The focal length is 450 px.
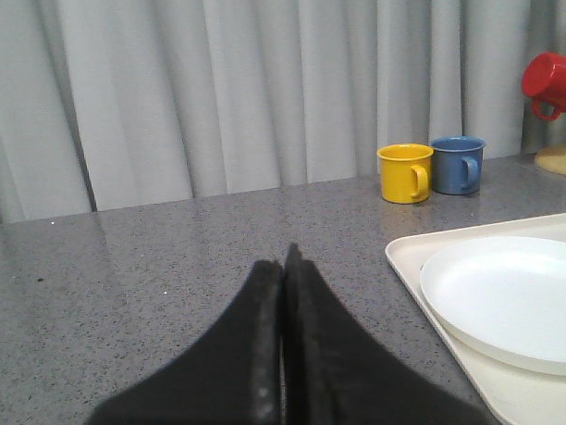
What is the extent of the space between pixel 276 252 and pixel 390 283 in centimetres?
14.8

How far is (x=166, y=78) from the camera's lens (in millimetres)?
684

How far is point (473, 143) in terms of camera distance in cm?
66.5

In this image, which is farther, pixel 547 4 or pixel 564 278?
pixel 547 4

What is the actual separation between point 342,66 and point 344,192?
200 millimetres

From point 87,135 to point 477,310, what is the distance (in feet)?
1.927

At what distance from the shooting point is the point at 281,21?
2.237 feet

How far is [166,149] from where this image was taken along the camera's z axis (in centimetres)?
71.4

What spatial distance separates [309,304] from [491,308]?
36.5 cm

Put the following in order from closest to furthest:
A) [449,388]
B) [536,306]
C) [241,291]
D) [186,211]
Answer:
[241,291]
[449,388]
[536,306]
[186,211]

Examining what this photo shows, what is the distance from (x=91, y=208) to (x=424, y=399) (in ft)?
2.496

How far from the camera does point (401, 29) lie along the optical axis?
69.1cm

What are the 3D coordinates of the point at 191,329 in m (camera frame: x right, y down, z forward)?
(-0.084, 0.107, 0.426)

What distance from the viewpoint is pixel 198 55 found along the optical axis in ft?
2.247

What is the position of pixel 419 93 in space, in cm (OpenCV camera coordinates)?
(22.8, -19.9, 75.0)

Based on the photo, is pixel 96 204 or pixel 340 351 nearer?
pixel 340 351

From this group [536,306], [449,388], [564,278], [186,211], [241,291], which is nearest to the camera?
[241,291]

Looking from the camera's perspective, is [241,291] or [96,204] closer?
[241,291]

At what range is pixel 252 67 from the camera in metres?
0.690

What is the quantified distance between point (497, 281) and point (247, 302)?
41.0 centimetres

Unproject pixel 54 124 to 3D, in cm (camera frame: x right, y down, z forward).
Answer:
(-34.5, -13.3, 68.6)

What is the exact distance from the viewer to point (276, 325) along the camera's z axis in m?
0.089

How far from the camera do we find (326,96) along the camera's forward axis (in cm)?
72.1
